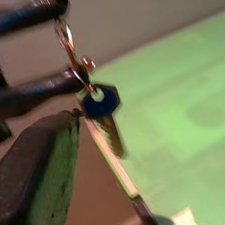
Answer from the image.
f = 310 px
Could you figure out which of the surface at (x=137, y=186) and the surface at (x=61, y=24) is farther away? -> Probably the surface at (x=137, y=186).
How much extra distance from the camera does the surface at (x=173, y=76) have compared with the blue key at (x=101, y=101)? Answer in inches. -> About 13.7 in further away.
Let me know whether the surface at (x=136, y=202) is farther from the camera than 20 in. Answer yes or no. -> no
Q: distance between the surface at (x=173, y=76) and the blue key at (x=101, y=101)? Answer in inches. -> That's roughly 14.5 in.
